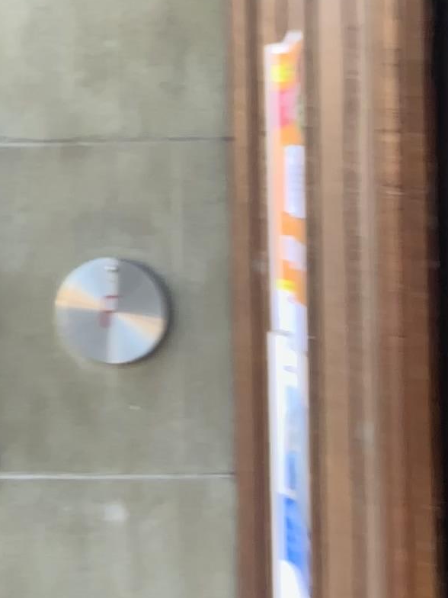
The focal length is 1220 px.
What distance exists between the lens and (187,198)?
1.84 metres

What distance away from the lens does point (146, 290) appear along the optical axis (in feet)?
6.06

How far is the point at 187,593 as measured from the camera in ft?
6.24

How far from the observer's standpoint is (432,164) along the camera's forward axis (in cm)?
51

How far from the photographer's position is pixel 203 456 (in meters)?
1.88

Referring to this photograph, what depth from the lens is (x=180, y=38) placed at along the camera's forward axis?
1.81 metres

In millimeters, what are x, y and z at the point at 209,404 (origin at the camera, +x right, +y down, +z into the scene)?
(-22, 157, 1860)

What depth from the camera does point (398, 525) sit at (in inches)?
23.0

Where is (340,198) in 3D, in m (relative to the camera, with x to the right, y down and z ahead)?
(0.07, -0.06, 0.68)

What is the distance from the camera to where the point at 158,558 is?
1898mm

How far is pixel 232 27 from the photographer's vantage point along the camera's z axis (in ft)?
3.08
